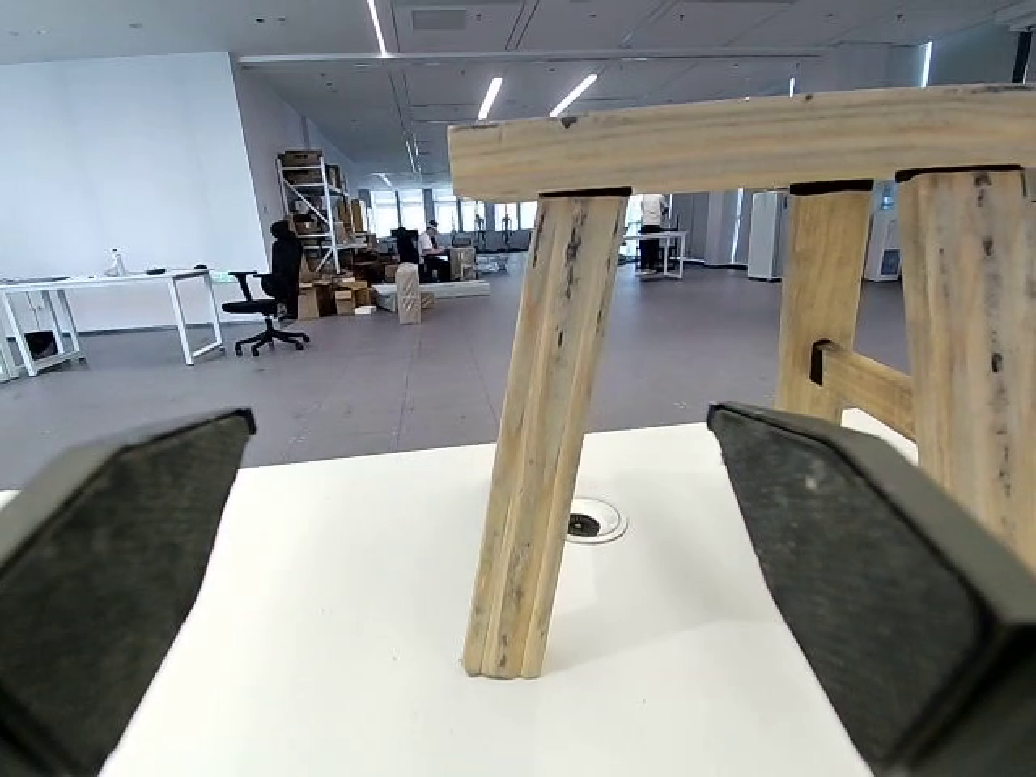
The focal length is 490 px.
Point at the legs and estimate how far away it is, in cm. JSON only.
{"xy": [543, 437], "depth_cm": 20.6}
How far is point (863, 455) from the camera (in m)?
0.062
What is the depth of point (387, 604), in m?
0.280
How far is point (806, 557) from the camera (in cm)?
6.8
